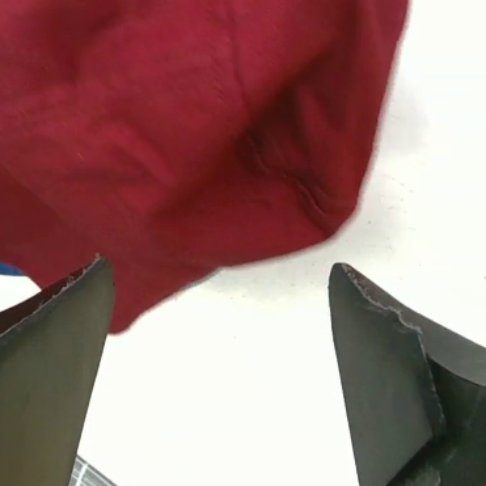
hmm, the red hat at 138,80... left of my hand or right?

left

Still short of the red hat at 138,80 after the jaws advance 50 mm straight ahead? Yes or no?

no

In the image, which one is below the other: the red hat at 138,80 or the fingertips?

the fingertips

